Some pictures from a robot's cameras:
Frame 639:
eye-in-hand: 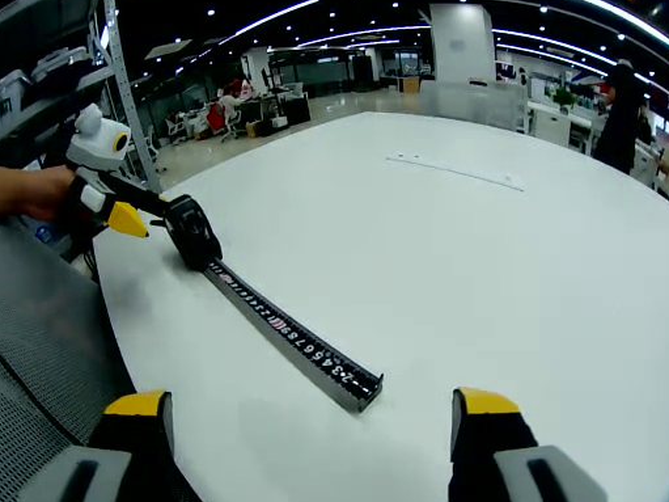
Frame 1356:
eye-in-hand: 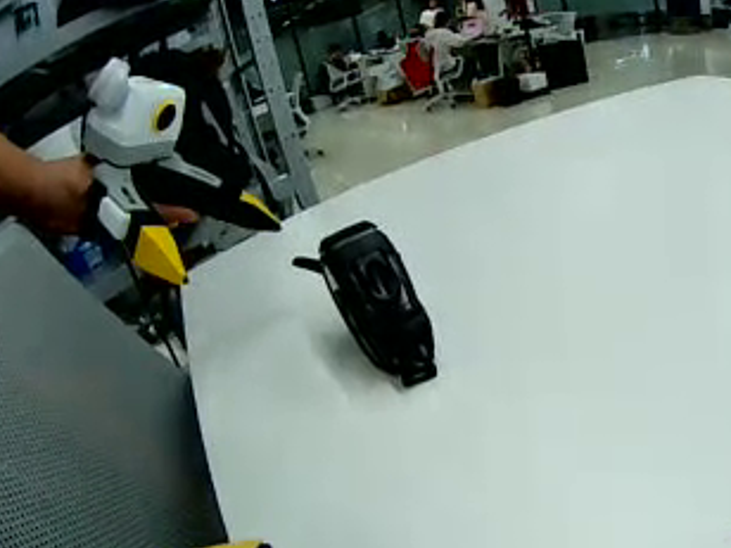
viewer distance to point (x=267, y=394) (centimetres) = 35.5
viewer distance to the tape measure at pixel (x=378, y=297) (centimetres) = 31.1
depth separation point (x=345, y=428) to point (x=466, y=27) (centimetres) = 456.2
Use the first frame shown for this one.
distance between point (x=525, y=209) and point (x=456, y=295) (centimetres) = 24.5
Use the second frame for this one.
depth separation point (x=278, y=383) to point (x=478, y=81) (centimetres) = 404.9
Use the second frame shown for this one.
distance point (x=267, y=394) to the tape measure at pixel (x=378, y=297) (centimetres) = 11.7
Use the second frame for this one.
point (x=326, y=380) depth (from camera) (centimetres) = 34.4
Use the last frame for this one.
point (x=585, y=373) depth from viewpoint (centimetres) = 26.3
